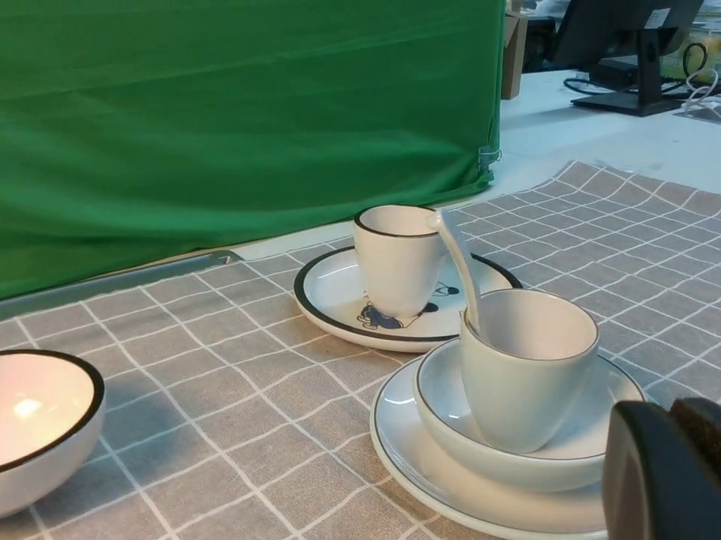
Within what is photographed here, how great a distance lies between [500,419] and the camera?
1.204 ft

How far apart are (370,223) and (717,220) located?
51.0 centimetres

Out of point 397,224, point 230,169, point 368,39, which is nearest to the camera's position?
point 397,224

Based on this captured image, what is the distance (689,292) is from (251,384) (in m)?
0.417

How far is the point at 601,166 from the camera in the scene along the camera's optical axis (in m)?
0.938

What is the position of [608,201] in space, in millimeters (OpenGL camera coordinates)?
(323, 90, -868)

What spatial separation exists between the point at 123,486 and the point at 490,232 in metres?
0.492

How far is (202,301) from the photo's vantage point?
57.5 cm

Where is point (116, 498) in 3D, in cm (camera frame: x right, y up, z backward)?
(-12.8, -12.1, -36.6)

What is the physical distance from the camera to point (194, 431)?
419mm

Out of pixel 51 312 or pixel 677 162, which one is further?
pixel 677 162

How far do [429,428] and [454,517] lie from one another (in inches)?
1.82

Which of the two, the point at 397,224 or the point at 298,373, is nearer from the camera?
the point at 298,373

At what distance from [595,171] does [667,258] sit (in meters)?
0.265

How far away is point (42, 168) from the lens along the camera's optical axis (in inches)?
22.58

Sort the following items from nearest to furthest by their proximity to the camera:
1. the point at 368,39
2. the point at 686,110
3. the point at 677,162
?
the point at 368,39 < the point at 677,162 < the point at 686,110

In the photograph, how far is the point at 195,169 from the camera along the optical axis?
0.654 metres

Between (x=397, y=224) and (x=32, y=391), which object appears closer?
(x=32, y=391)

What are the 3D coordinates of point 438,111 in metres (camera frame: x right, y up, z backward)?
(0.095, 0.194, -0.826)

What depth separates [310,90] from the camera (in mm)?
705

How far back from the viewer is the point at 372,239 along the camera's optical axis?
0.503 meters

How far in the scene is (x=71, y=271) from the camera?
608mm

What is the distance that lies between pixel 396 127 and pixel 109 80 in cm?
32.7
